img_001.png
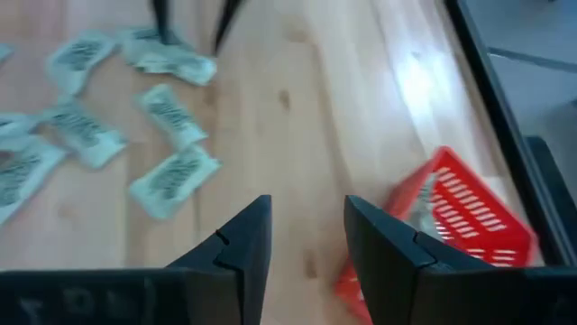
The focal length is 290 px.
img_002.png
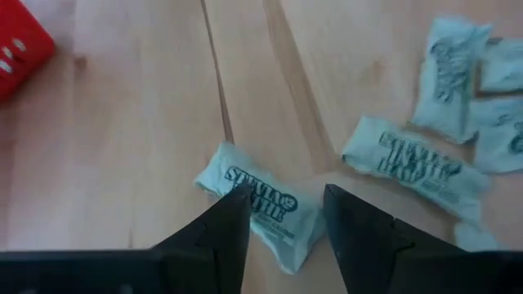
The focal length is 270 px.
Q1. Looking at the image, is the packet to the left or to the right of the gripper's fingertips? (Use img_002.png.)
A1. right

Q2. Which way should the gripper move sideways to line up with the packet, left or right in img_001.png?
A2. left

